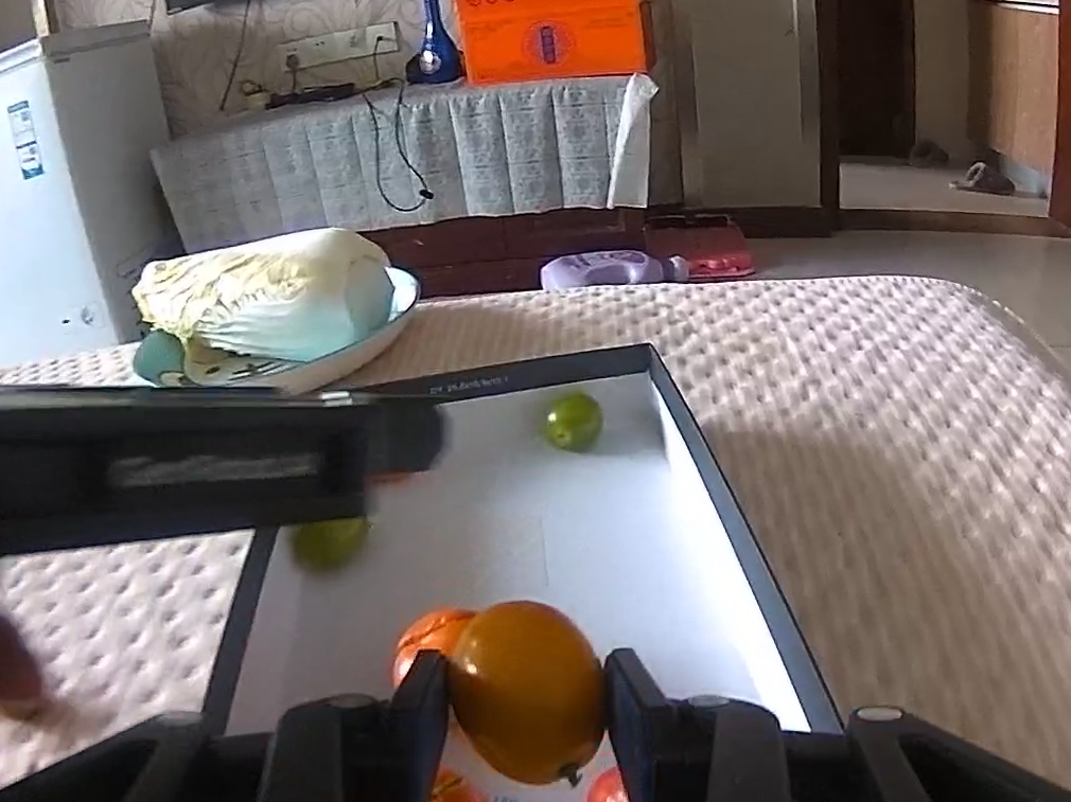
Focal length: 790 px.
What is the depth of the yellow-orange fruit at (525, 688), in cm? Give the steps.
Physical size ≈ 3.1 cm
Opposite edges: (522, 601), (529, 783)
Size in pixels = √((529 − 522)² + (783 − 601)²) = 182 px
Depth = focal length × physical size ÷ size in pixels = 790 × 3.1 ÷ 182 = 13.5 cm
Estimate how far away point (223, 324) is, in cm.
48.0
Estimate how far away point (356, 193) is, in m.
1.727
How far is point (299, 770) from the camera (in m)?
0.076
